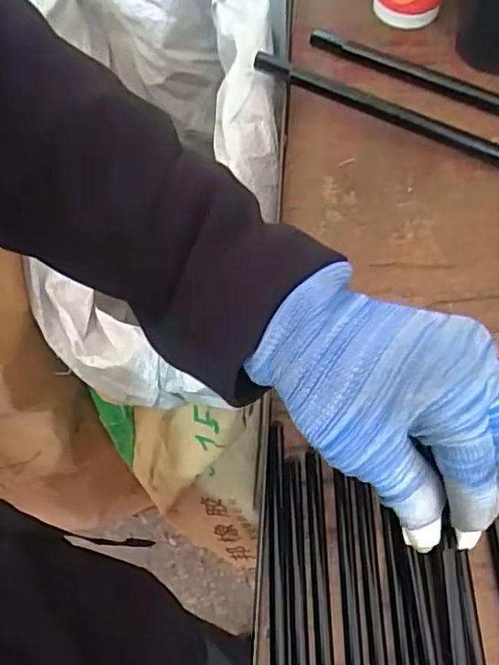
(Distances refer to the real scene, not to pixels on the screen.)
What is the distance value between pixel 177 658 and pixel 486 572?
221 mm

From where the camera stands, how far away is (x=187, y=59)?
58.1 centimetres

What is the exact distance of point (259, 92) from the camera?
19.13 inches

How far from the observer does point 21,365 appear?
1.646 feet

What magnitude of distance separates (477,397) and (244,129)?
356mm

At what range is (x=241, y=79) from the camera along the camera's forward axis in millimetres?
497

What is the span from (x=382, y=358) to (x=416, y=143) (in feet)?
0.944

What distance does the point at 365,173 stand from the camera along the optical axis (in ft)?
1.455

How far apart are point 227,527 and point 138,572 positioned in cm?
25.1

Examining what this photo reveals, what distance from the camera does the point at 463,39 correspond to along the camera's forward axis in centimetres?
53.0

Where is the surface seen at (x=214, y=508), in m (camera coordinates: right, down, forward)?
(-0.039, 0.212, 0.667)

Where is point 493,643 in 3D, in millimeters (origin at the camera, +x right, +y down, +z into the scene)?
(123, 157, 266)

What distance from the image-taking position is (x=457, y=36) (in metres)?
0.533

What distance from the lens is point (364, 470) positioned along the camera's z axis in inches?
8.69

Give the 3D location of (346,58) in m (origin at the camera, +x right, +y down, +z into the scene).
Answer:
(0.078, -0.202, 0.509)

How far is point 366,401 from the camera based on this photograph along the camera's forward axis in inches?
8.31
